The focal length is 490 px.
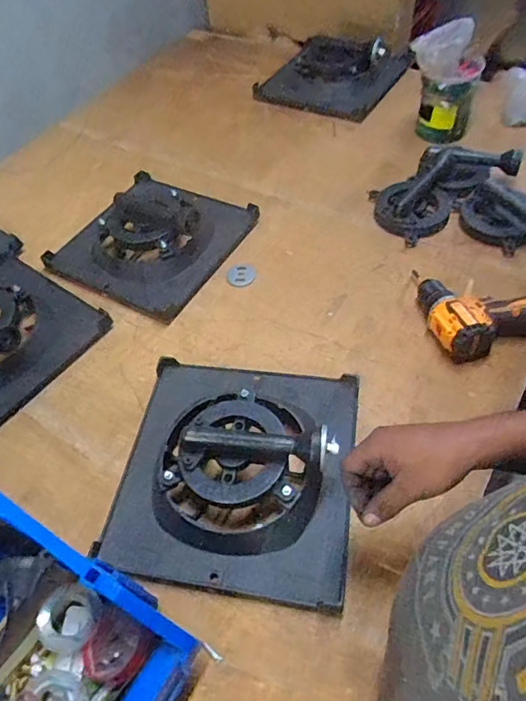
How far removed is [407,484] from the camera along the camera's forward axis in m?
0.43

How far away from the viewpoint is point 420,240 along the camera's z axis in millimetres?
886

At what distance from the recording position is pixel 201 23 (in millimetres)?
1595

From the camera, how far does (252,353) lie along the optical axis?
762 mm

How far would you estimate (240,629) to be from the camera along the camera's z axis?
1.778ft

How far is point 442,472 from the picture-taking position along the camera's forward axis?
0.42m

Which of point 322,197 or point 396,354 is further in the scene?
point 322,197

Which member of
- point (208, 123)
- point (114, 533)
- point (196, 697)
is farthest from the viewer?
point (208, 123)

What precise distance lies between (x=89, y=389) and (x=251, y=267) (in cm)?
35.3

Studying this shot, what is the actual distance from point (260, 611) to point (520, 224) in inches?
29.54

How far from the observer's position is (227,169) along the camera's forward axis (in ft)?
3.58

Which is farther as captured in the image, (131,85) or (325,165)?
(131,85)

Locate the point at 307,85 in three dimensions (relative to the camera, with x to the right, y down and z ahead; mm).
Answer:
(118, -698, 1282)

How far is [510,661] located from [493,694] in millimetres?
18

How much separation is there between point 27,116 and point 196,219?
635 millimetres

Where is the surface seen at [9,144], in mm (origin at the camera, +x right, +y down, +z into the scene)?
(-602, -491, 1155)

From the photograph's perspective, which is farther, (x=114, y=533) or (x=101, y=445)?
(x=101, y=445)

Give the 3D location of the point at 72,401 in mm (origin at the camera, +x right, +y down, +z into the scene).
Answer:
(-291, 78, 741)

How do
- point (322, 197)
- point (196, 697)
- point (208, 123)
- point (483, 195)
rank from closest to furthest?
point (196, 697)
point (483, 195)
point (322, 197)
point (208, 123)

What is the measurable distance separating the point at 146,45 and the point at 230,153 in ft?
2.29

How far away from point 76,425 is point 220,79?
110.7 cm

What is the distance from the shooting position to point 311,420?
0.66 meters

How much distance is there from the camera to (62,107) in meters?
1.22
